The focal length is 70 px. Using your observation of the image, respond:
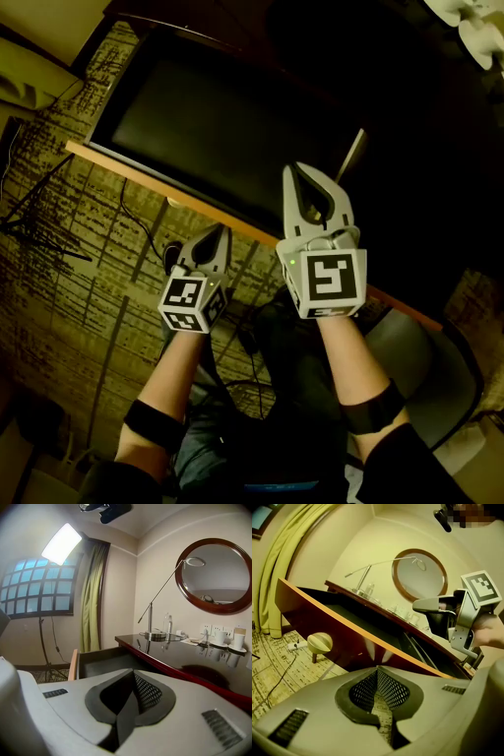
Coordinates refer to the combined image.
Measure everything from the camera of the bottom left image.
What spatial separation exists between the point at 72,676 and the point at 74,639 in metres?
1.156

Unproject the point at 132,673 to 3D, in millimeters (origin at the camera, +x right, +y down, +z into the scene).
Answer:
(9, 64, 101)

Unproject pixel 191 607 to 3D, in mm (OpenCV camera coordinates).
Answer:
(598, -213, 522)

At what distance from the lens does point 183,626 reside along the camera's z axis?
60.4cm

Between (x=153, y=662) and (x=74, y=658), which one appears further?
(x=74, y=658)

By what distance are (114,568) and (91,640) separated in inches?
47.46

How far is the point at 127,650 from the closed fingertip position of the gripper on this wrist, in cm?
39.2

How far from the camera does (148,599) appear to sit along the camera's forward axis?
1011 millimetres

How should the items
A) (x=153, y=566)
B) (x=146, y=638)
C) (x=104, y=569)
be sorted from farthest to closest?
(x=104, y=569) → (x=153, y=566) → (x=146, y=638)

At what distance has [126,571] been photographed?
1.132 m

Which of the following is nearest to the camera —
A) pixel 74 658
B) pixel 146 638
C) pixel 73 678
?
pixel 73 678

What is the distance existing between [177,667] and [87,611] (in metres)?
1.191

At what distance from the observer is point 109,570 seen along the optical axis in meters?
1.008

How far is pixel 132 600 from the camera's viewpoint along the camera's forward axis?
1262 millimetres

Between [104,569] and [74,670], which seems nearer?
[74,670]

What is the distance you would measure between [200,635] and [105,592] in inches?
49.72

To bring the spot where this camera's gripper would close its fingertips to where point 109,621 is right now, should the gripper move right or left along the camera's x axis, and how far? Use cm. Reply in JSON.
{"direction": "left", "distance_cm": 25.3}

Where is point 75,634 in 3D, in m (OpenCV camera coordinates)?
(-0.833, 0.071, 1.108)

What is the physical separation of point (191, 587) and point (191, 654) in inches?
25.61

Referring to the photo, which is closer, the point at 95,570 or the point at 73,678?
the point at 73,678

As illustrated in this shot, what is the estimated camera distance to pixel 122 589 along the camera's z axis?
1142 millimetres

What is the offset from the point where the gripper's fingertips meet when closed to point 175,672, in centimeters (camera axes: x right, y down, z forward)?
(14.0, 6.4, 6.3)

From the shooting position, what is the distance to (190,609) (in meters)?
0.533

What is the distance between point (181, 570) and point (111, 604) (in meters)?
1.007

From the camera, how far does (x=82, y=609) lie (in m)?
1.035

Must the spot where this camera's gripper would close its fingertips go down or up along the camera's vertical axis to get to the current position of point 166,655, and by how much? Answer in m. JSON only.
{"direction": "down", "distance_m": 0.046}

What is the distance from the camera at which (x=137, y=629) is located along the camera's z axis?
1246 millimetres
